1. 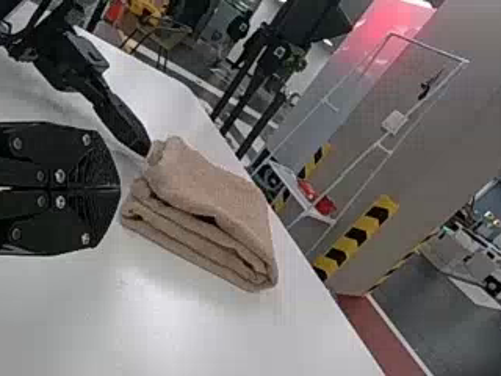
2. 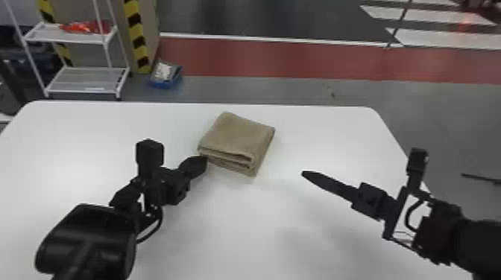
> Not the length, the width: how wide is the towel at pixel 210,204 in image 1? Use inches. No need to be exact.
6 inches.
